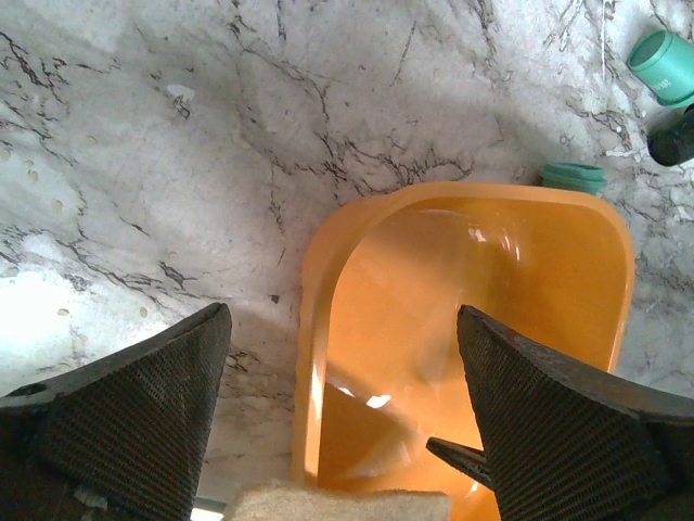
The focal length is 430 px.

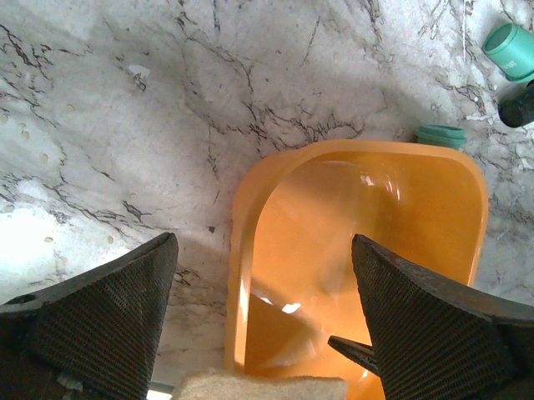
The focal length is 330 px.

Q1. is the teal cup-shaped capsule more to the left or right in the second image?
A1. Right

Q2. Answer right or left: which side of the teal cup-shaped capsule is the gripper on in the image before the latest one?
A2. Left

